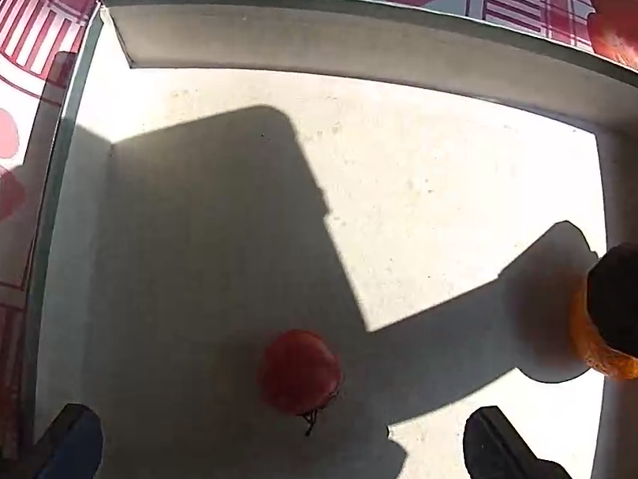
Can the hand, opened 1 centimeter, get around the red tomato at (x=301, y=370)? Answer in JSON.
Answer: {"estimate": false}
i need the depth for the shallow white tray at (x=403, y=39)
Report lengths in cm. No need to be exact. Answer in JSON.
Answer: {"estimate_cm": 13}
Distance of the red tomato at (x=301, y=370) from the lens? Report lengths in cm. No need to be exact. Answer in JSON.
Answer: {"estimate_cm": 12}
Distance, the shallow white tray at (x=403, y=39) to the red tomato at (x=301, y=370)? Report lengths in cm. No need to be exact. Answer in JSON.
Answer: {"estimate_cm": 10}
